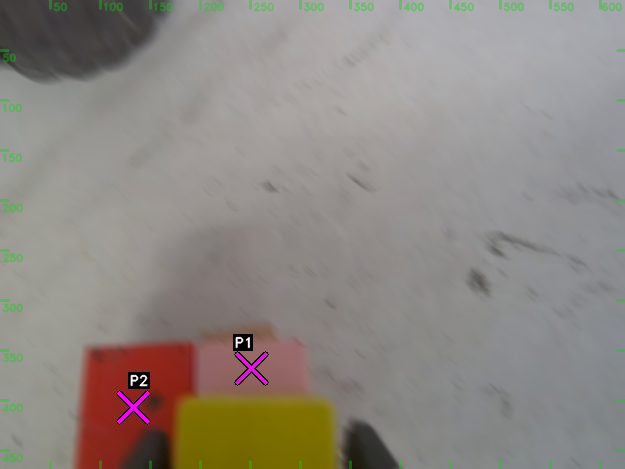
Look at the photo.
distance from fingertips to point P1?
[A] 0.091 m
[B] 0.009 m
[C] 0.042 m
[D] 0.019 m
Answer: D
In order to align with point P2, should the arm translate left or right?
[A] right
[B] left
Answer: B
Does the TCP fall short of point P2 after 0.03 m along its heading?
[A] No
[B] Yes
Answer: A
